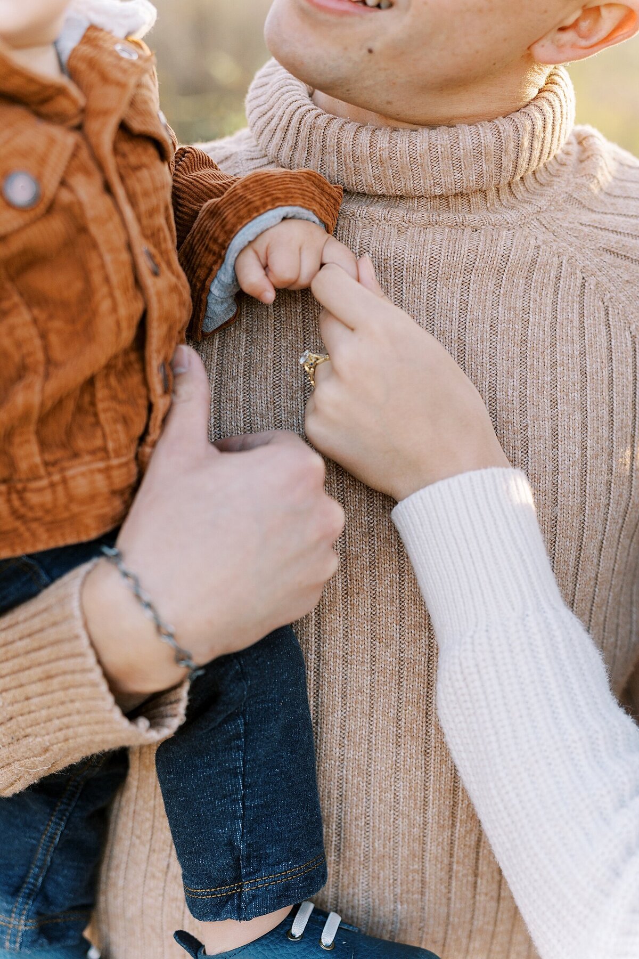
### Guess the length of the turtleneck collar seen at <407, 147>.
Taking its longest dimension, the turtleneck collar seen at <407, 147> measures about 6.5in.

### I'm curious how long the silver chain bracelet is.
Measured end to end, the silver chain bracelet is approximately 2.5in.

### From this vantage point, how far off is the turtleneck collar seen at <407, 147>?
The range from the camera to the turtleneck collar seen at <407, 147> is 25.0in.

